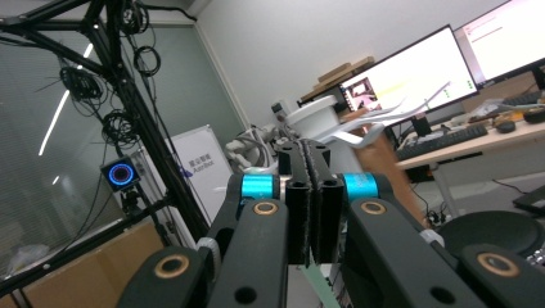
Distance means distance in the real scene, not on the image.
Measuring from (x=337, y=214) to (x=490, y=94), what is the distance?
2.036 metres

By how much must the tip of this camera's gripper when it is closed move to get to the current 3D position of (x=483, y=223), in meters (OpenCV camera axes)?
(0.742, 0.245, 0.873)

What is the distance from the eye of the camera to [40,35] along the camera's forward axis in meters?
1.244

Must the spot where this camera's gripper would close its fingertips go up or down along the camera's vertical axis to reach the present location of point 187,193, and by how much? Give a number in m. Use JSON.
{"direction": "down", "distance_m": 0.202}

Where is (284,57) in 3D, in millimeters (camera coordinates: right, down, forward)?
(138, -1116, 3234)

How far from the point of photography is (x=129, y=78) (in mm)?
1408

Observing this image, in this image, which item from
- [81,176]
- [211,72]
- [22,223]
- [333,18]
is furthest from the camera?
[211,72]

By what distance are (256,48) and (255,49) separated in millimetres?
27

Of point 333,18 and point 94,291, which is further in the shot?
point 333,18

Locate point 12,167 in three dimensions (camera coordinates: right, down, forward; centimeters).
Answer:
(-197.2, 10.8, 209.9)

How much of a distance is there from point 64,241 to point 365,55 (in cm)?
308.1

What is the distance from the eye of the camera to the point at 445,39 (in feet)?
4.262

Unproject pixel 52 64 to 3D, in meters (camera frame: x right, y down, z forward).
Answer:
(-2.004, -0.805, 2.515)

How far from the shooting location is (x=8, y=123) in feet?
7.102

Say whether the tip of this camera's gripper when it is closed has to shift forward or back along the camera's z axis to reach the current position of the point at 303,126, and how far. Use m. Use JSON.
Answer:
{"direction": "forward", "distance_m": 0.019}

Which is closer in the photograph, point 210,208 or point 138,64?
point 138,64

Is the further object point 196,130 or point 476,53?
point 196,130

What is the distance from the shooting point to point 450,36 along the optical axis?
128.5cm

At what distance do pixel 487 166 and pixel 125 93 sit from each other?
6.351 ft

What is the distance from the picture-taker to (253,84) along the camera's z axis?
3589 millimetres

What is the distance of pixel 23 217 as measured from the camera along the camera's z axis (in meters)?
2.054

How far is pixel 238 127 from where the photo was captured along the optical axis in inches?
148.08

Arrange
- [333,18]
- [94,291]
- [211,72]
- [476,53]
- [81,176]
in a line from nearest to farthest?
[476,53] < [94,291] < [81,176] < [333,18] < [211,72]

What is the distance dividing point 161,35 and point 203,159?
1.977 meters

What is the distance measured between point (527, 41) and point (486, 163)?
61.9cm

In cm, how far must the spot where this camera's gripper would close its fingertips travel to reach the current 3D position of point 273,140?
317.5

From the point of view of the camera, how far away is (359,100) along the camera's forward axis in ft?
5.333
